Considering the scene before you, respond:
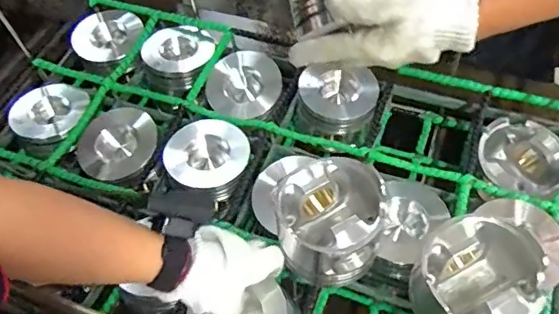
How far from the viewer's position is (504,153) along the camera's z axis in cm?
68.5

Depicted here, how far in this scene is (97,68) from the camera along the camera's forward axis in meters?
0.786

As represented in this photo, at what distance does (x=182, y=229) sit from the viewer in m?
0.477

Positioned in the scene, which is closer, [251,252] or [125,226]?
[125,226]

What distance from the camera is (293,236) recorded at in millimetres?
539

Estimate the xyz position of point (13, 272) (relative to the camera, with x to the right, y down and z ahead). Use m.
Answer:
(-0.209, 0.091, 0.407)

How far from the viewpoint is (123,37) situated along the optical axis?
82.1cm

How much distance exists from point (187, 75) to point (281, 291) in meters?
0.362

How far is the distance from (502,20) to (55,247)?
0.443 meters

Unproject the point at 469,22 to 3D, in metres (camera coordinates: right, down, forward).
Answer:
(0.173, -0.122, 0.456)

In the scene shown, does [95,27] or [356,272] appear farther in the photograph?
[95,27]

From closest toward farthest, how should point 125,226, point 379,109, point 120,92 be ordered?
point 125,226, point 379,109, point 120,92

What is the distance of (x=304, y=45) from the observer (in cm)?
52.8

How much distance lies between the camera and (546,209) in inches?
23.04

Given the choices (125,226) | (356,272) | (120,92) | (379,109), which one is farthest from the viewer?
(120,92)

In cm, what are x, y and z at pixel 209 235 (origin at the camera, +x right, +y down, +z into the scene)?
(-7.2, 8.2, 53.1)

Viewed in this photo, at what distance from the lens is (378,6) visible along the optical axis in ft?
1.468

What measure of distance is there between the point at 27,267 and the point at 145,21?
508mm

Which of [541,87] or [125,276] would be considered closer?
[125,276]

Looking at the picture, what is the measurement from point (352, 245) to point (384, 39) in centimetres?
19.9

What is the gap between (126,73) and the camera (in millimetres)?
818

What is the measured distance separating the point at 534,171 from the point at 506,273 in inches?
8.30

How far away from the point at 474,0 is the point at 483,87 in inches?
10.08
